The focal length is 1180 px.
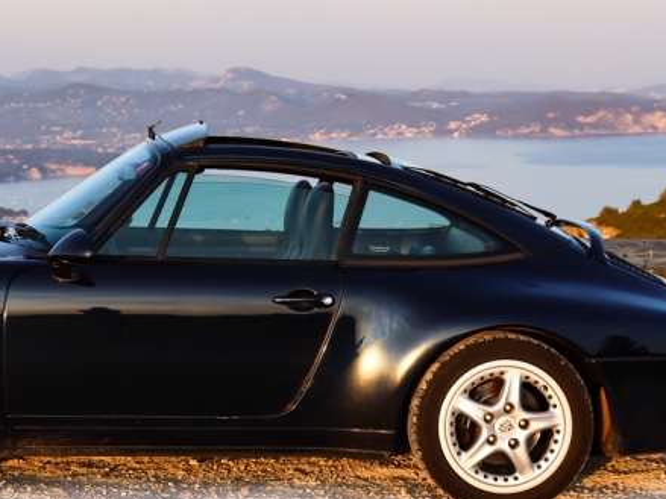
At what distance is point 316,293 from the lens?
478cm

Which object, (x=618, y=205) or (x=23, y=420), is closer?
(x=23, y=420)

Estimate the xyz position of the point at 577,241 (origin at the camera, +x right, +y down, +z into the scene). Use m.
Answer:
(1.04, -0.03, 5.21)

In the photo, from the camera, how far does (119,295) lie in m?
4.68

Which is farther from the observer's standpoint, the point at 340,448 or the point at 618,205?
the point at 618,205

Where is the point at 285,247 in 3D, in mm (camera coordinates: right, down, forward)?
(-197, -7, 4928)

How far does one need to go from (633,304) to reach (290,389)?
4.80 feet

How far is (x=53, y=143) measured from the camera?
2433 inches

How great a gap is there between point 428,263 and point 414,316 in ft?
0.84

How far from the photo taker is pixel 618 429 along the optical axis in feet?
16.4

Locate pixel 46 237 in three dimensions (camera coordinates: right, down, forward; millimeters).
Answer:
(-1219, -51, 4956)

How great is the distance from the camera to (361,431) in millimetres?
4838

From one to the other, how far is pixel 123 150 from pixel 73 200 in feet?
1.83

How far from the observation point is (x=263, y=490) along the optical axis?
5131 millimetres

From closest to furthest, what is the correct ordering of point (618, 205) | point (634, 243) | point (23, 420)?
point (23, 420) → point (634, 243) → point (618, 205)

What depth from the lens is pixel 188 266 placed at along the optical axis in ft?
15.6

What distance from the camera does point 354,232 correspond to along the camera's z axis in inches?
193

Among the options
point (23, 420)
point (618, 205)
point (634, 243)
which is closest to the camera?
point (23, 420)

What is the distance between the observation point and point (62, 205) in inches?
207

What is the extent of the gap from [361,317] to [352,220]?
410 millimetres

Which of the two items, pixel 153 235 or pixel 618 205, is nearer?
pixel 153 235

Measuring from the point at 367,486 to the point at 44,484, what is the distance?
1.41m

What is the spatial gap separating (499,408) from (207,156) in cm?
157
